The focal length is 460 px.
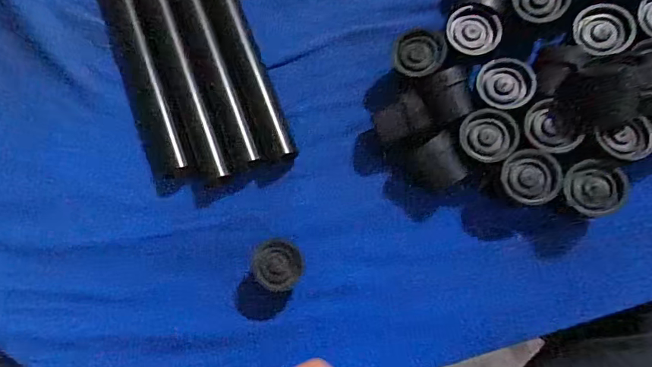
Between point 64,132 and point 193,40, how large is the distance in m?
0.135

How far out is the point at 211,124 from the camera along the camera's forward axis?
340 millimetres

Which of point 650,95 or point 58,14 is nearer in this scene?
point 650,95

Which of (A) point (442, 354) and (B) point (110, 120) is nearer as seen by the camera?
(A) point (442, 354)

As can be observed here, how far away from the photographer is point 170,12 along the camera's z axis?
0.357 meters

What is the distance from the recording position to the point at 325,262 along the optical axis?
0.342m

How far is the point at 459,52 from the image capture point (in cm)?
32.1

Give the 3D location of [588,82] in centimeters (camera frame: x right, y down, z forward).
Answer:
(15.8, -6.2, 30.8)

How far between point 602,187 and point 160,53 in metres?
0.319

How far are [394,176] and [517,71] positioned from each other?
10.2cm

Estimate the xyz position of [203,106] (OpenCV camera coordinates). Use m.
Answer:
(-0.096, -0.059, 0.343)

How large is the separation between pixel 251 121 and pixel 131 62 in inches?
4.59

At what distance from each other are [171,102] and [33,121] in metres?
0.132

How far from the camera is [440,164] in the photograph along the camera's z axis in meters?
0.319

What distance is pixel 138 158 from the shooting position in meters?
0.351

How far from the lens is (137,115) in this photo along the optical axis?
35.5 cm

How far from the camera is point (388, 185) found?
33.4 centimetres

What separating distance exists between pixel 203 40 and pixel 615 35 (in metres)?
0.278

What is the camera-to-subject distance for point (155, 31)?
354mm

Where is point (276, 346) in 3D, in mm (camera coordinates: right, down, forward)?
(-38, 120, 332)
